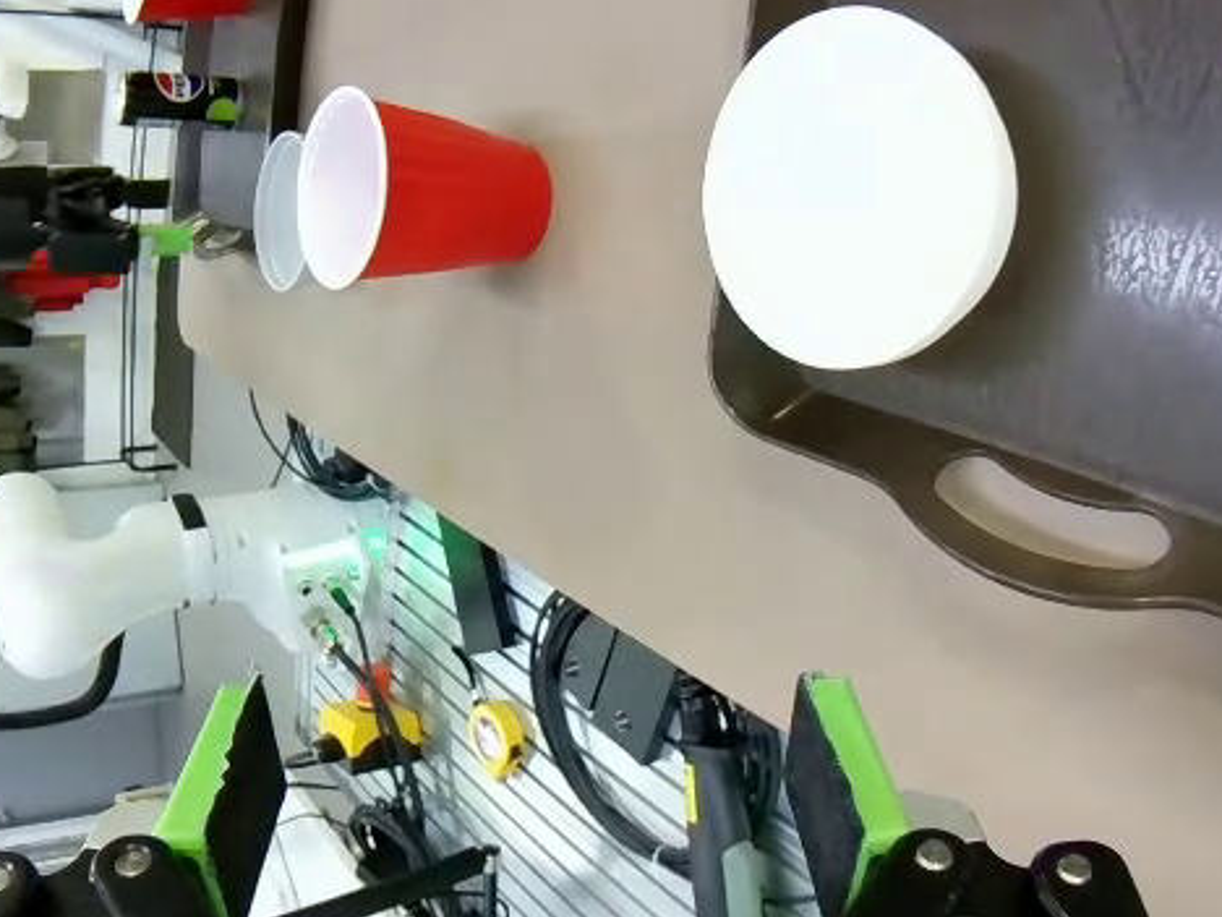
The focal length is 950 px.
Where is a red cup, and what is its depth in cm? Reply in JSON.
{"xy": [406, 189], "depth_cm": 41.5}
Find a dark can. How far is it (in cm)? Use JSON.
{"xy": [155, 97], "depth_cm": 77.6}
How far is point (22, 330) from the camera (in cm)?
394.4
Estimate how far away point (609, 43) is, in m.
0.44
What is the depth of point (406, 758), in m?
0.92
